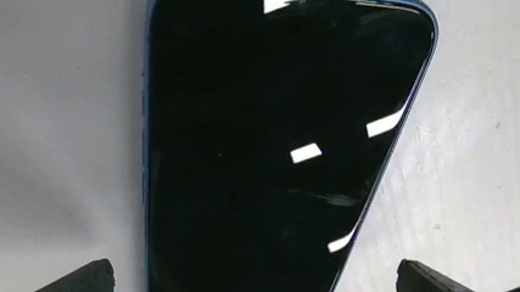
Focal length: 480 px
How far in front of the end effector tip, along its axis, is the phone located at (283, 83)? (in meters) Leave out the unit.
0.021

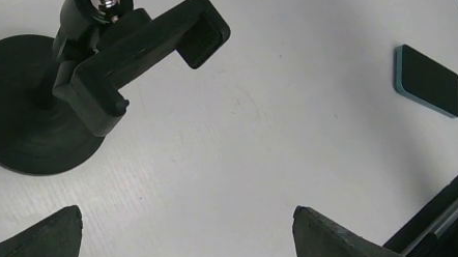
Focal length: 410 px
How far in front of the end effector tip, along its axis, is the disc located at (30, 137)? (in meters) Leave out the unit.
0.130

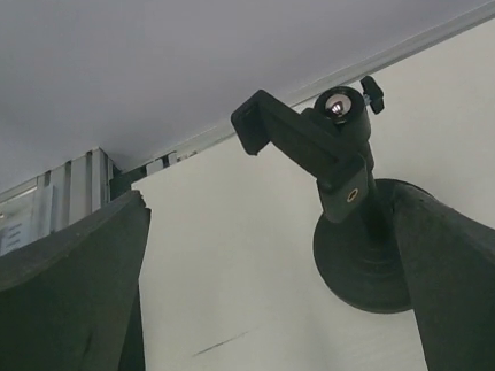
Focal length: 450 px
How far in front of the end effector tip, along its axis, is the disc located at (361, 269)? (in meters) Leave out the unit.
0.064

